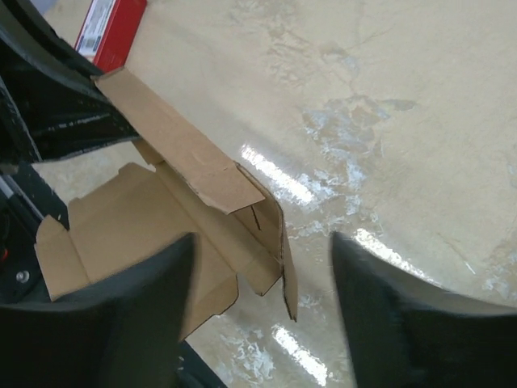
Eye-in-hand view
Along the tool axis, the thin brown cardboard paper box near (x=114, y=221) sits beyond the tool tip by 62 millimetres.
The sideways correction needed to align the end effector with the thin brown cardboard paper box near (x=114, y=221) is 116 millimetres to the left.
